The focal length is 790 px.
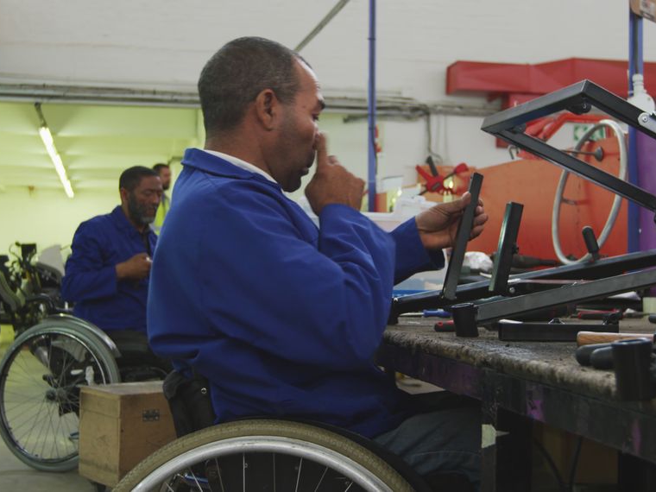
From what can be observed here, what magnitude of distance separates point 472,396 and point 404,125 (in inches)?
266

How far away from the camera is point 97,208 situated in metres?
20.5

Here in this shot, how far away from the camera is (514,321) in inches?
50.5

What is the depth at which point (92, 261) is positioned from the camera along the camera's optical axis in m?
3.29

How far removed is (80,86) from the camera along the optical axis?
276 inches

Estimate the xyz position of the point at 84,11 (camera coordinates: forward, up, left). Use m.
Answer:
(7.26, 2.15, 2.24)

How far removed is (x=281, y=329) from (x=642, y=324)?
93cm

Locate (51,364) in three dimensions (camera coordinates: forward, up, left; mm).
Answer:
(2983, -449, 1045)

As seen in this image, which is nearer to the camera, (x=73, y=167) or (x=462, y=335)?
(x=462, y=335)

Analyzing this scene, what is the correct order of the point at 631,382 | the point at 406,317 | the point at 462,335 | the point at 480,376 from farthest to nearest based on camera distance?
1. the point at 406,317
2. the point at 462,335
3. the point at 480,376
4. the point at 631,382

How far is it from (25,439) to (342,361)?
322 cm

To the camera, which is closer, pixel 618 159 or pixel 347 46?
pixel 618 159

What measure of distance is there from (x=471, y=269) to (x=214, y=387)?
7.44ft

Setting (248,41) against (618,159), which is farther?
(618,159)

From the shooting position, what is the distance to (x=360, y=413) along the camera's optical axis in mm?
1196

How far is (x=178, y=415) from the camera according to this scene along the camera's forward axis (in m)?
1.23

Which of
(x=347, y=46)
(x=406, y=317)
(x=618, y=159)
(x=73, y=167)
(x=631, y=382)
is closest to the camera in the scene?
(x=631, y=382)

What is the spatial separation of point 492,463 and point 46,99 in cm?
670

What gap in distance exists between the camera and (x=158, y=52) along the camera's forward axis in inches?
291

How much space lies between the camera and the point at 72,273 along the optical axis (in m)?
3.22

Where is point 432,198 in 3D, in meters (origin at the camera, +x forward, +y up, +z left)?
(5.76, 0.35, -0.75)

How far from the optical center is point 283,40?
7568mm

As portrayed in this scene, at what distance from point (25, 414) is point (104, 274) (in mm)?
1779
